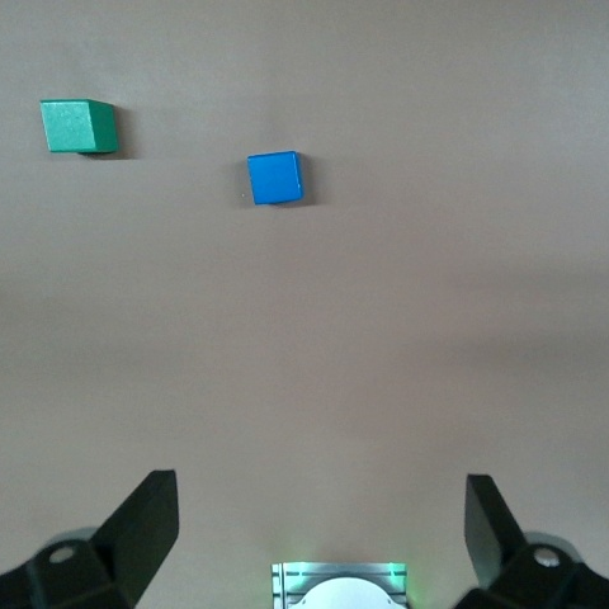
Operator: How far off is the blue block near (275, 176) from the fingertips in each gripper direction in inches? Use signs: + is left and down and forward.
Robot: [2.8, -6.0, 14.2]
